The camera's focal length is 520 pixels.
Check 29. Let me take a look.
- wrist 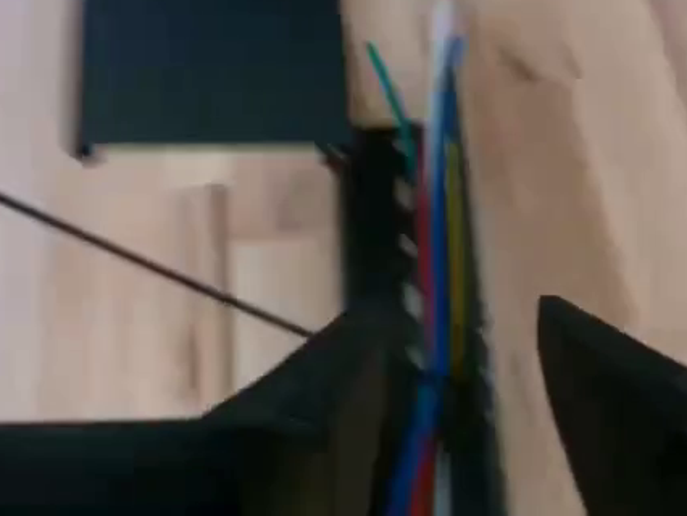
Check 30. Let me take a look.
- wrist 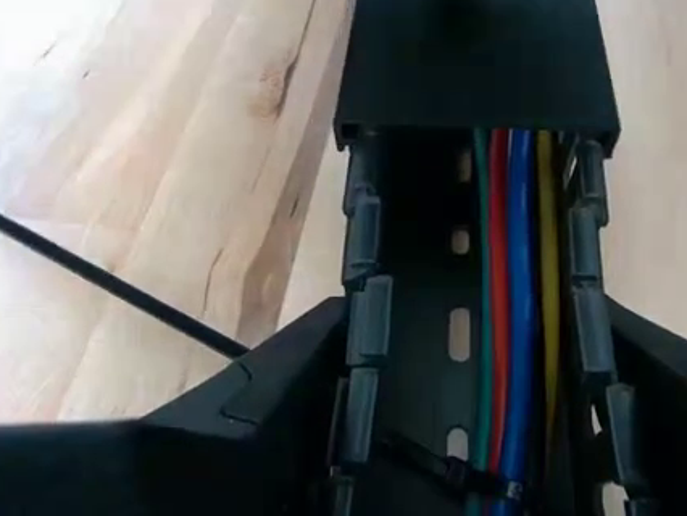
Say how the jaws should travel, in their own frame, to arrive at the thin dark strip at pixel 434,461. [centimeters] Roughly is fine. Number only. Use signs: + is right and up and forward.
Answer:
(-1, -1, -3)
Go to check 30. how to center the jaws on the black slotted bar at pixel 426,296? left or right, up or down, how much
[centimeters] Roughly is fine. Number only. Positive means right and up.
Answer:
(-1, 1)
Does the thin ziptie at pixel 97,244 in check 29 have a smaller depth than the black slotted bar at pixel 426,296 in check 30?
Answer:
no
